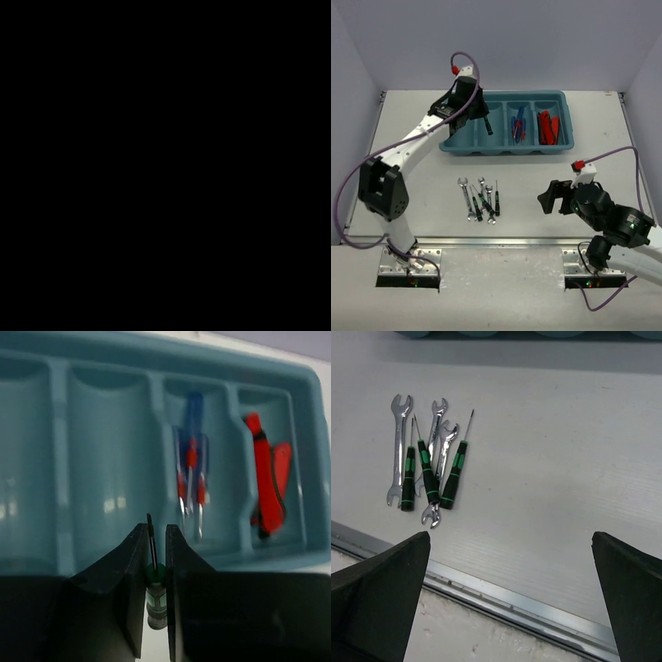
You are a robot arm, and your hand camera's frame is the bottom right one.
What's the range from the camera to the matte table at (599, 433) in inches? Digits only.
13
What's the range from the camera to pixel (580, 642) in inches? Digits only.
11
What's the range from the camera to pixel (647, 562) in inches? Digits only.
4
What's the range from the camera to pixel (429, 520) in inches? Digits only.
15
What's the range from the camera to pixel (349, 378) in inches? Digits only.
20
